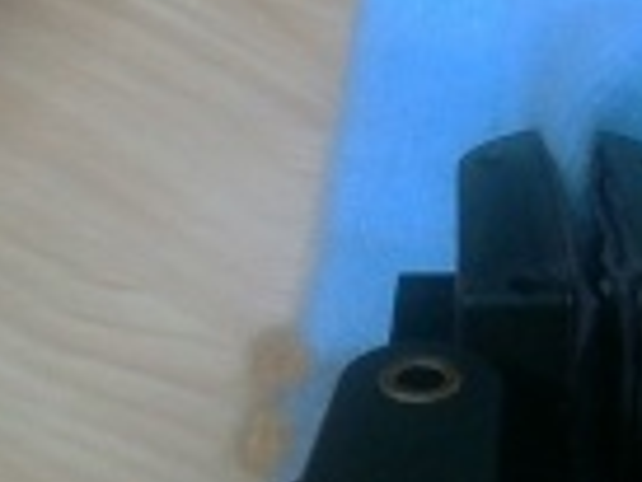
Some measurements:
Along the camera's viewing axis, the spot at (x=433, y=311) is 3.5 in out.
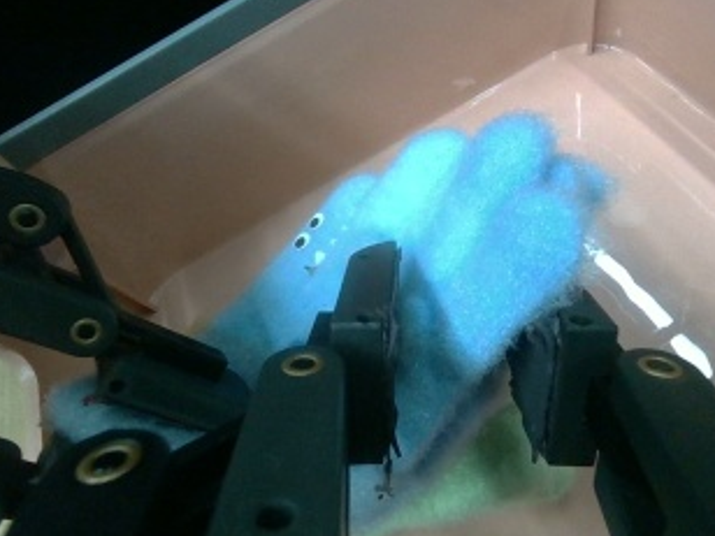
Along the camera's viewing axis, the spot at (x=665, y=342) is 6.1 in out.
